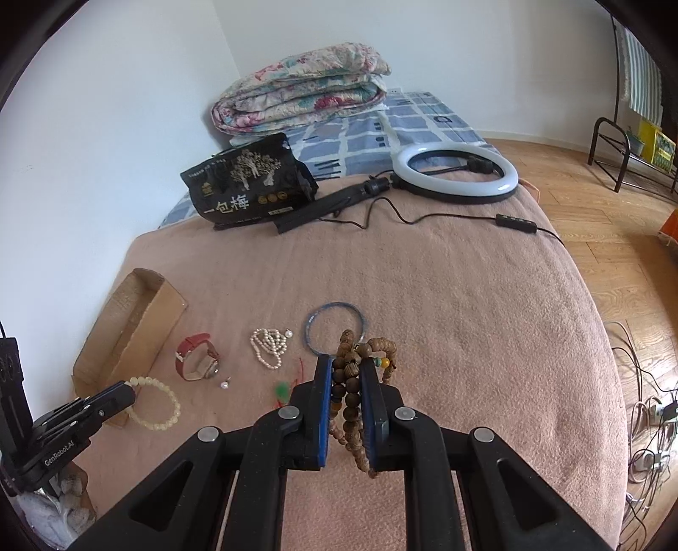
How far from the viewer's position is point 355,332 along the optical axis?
0.926 feet

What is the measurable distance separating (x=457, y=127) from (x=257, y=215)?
672 mm

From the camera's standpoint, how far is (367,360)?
116 mm

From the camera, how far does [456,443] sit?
6.7 centimetres

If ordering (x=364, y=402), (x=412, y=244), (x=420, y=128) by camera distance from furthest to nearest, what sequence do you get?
(x=420, y=128) > (x=412, y=244) > (x=364, y=402)

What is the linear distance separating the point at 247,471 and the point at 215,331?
0.32m

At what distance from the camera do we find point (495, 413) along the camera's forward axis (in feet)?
0.63

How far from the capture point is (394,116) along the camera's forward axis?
77.0cm

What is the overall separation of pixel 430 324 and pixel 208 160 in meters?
0.44

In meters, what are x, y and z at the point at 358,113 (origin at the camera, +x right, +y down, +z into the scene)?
(0.069, -0.725, 0.863)

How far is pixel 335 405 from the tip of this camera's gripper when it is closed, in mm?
22

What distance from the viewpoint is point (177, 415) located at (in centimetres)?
25.8

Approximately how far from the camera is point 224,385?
27.1 cm

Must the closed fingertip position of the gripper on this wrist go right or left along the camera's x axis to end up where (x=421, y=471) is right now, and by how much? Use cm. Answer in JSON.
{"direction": "right", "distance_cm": 1.9}

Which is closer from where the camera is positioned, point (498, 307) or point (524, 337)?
point (524, 337)

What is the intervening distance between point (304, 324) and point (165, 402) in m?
0.23

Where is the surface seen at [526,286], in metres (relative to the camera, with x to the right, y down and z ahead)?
(0.228, -0.010, 0.261)

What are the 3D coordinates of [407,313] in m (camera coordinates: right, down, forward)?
(0.073, 0.021, 0.282)

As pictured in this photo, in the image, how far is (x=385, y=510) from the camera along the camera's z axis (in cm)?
16.6

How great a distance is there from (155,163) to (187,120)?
0.28 meters

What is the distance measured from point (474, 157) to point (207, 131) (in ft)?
3.47

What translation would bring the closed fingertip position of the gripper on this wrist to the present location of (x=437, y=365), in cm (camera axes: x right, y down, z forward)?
(9.4, 3.3, 10.9)

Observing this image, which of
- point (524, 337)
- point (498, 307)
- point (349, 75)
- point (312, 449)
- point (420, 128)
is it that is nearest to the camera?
point (312, 449)

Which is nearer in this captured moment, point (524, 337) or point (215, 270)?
point (524, 337)

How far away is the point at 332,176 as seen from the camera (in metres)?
0.54

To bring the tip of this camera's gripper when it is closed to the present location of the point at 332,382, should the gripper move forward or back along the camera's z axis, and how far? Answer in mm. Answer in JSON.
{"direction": "back", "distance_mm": 23}

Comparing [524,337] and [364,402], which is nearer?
[364,402]
